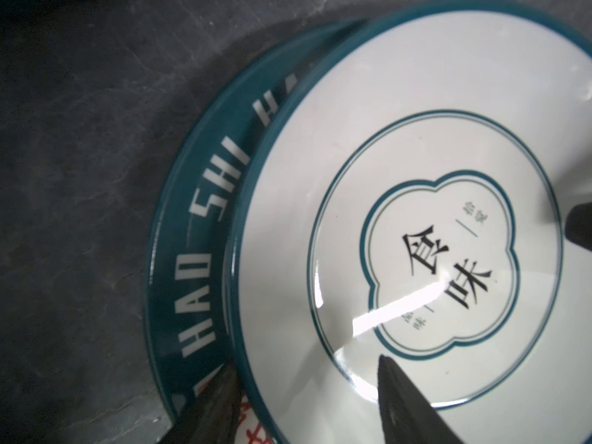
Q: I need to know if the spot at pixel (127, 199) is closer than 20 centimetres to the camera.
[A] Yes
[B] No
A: [A] Yes
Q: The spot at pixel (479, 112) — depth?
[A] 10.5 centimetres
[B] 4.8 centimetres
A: [A] 10.5 centimetres
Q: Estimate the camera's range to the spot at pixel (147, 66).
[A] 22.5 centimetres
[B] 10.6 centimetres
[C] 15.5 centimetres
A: [B] 10.6 centimetres
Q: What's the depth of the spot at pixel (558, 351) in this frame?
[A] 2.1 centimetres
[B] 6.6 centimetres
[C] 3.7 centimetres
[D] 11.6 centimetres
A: [D] 11.6 centimetres
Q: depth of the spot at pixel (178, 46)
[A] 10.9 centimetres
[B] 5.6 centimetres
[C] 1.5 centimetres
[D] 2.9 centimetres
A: [A] 10.9 centimetres
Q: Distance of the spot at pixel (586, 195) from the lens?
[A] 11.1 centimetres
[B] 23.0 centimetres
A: [A] 11.1 centimetres
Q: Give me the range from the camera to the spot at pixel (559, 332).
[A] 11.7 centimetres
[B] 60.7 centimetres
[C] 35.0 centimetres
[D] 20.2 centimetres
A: [A] 11.7 centimetres
